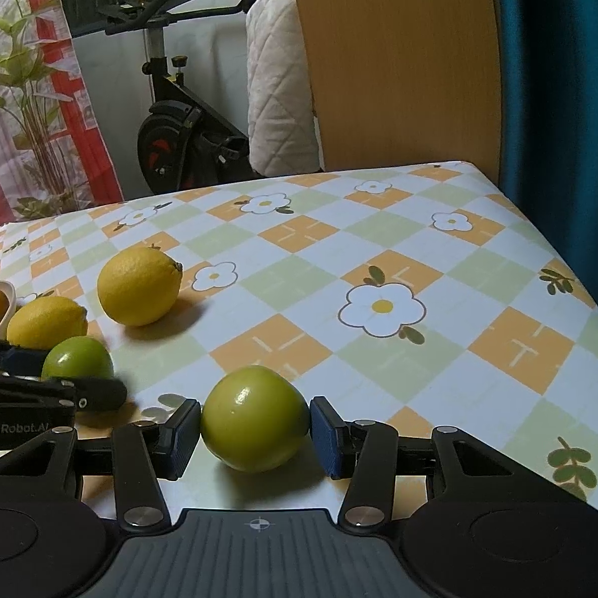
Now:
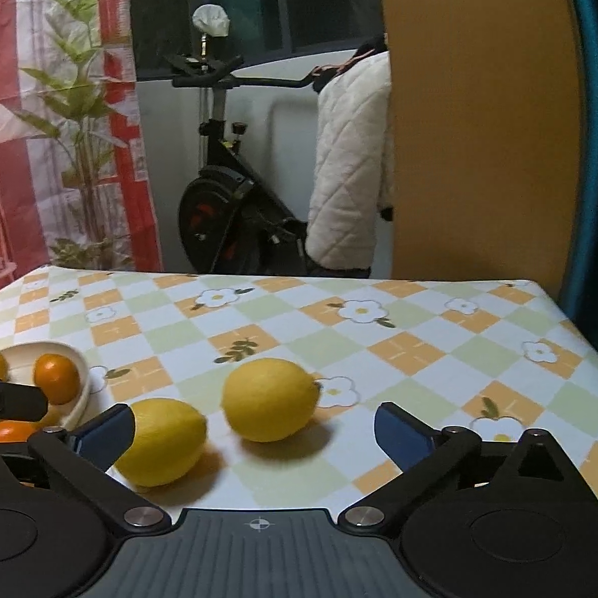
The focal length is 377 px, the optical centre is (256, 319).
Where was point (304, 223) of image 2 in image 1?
[246, 140]
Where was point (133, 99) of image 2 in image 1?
[71, 55]
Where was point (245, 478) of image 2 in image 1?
[120, 359]
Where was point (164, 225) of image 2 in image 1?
[126, 167]
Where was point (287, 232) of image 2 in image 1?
[231, 151]
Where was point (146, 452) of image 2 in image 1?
[29, 341]
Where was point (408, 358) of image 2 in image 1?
[297, 238]
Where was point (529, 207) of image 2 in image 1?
[449, 87]
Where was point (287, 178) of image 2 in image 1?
[239, 102]
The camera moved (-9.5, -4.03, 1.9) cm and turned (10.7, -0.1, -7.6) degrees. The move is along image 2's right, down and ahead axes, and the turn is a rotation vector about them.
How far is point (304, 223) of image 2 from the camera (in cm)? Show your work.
In image 1: (246, 140)
Lens distortion: too large to triangulate
Estimated depth ≈ 100.6 cm
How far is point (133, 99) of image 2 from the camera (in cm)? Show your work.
In image 1: (71, 55)
Lens distortion: too large to triangulate
Estimated depth ≈ 102.2 cm
